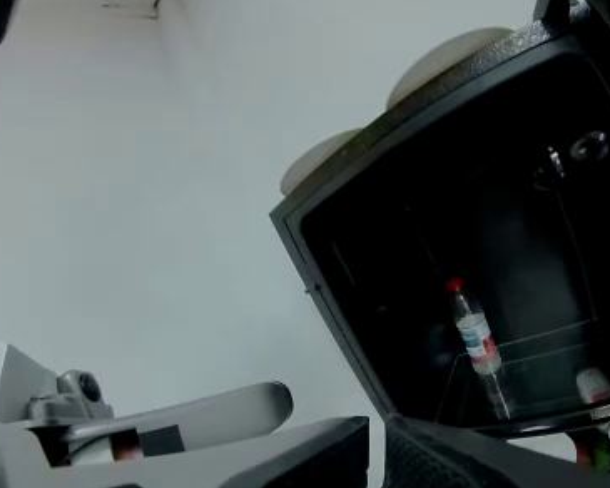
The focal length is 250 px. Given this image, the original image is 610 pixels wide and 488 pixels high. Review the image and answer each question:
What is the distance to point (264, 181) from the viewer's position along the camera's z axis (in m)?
0.83

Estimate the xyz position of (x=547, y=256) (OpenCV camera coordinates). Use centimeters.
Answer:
(43.8, 0.4, 33.0)

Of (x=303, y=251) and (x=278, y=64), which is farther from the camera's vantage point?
(x=278, y=64)

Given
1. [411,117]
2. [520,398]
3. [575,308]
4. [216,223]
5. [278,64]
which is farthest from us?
[216,223]

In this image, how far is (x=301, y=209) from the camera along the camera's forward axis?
0.965ft

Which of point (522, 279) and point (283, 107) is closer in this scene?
point (522, 279)

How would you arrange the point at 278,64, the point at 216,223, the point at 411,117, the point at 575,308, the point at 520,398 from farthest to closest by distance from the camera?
the point at 216,223 → the point at 278,64 → the point at 520,398 → the point at 575,308 → the point at 411,117

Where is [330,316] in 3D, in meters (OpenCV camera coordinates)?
(0.028, 0.088, 0.299)

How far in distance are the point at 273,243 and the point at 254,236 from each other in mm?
88

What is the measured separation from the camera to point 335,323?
0.30m

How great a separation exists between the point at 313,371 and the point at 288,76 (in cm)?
93.6

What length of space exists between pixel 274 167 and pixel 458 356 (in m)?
0.72

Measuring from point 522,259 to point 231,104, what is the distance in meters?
0.98

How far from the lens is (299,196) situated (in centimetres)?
29.1

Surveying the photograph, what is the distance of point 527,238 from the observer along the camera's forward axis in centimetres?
35.4

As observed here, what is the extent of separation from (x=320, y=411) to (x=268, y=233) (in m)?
0.66

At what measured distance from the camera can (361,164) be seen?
0.23 meters

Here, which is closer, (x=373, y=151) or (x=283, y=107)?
(x=373, y=151)

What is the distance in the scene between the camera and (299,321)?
2.716 feet

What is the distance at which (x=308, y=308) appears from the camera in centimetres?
79.8

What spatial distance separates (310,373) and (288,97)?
87.6 centimetres

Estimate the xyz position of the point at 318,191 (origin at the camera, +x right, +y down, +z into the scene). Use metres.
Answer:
(0.013, -0.056, 0.273)

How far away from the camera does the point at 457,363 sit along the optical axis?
408 millimetres
